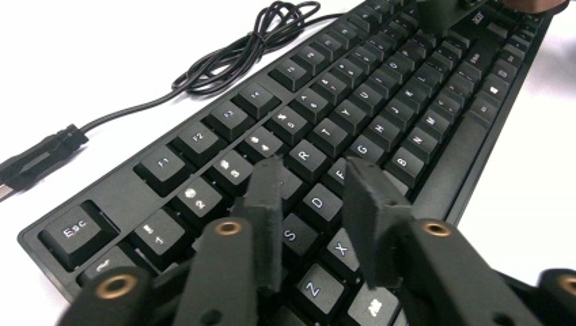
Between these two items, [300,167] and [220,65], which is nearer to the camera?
[300,167]

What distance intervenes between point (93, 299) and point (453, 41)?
249mm

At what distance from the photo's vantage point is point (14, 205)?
124 millimetres

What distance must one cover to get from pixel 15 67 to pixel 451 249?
0.732ft

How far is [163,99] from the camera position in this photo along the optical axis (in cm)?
15.5

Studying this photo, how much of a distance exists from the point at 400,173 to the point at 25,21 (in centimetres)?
24.1

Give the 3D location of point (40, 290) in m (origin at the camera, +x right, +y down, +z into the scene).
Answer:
(-0.093, 0.048, 0.110)

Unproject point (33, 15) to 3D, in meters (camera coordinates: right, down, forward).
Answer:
(-0.162, -0.094, 0.187)

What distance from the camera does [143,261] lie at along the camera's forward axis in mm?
105

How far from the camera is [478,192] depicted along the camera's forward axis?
16.6 centimetres

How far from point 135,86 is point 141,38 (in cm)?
4.4

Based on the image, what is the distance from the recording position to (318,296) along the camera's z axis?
0.349ft

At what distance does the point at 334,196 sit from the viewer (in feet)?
0.421

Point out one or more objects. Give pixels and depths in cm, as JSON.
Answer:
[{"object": "keyboard", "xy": [381, 114], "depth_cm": 16.2}]

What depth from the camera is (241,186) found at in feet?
0.407

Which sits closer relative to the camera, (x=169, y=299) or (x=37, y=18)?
(x=169, y=299)

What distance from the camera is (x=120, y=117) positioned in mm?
149

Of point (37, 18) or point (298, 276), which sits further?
point (37, 18)
